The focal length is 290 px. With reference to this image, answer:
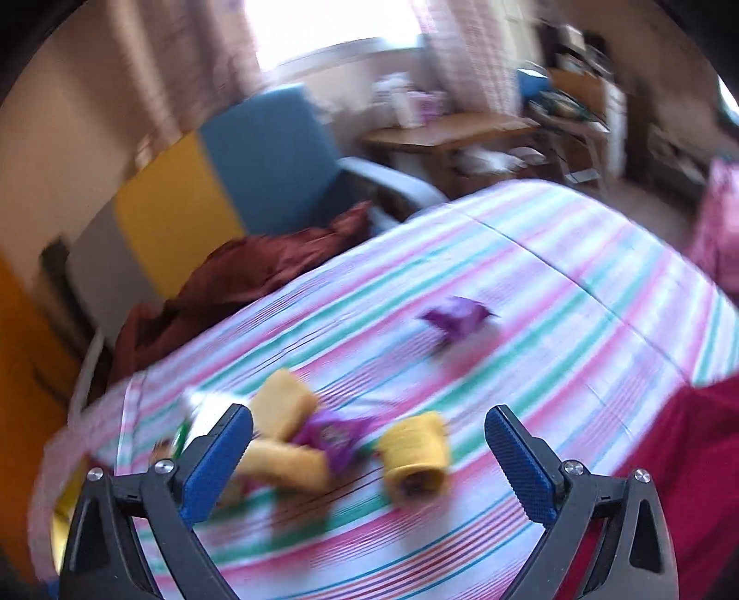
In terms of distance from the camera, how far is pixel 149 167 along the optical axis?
0.612 metres

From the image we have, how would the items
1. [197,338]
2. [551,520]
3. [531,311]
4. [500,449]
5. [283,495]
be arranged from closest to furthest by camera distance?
1. [551,520]
2. [500,449]
3. [283,495]
4. [531,311]
5. [197,338]

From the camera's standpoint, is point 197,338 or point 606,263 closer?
point 606,263

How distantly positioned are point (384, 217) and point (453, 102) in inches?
30.42

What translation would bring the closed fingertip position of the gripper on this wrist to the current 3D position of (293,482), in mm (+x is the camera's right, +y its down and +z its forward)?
(-53, 73, 40)

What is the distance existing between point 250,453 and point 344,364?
0.452 ft

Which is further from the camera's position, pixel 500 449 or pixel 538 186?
pixel 538 186

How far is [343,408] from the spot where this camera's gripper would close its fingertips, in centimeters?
13.6

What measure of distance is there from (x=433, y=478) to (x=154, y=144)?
1248 mm

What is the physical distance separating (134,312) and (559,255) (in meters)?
0.827

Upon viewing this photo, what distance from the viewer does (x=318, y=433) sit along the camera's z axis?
0.696ft

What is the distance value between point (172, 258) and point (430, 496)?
959 millimetres

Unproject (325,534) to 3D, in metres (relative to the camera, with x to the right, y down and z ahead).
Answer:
(-0.034, 0.167, 0.178)

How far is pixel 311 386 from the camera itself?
28.4 cm

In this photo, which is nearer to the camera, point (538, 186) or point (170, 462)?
point (170, 462)

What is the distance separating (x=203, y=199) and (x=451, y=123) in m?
0.893

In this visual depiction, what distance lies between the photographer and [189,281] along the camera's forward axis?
50.0cm

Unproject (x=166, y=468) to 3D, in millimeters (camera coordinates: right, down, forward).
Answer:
(-62, 45, 62)

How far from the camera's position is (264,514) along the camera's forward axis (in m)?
0.200

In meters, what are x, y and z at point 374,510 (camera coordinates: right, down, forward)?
(0.005, 0.143, 0.184)

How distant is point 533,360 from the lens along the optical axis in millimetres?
225

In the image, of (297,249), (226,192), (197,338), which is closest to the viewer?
(197,338)

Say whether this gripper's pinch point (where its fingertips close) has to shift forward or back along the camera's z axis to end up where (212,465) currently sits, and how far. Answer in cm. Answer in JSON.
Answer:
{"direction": "back", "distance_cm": 5.4}

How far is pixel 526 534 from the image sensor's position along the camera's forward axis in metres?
0.133

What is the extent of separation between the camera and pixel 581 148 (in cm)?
107.9

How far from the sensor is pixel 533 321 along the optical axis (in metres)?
0.252

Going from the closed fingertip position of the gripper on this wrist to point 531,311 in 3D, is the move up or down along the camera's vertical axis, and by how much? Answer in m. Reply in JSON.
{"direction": "up", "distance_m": 0.049}
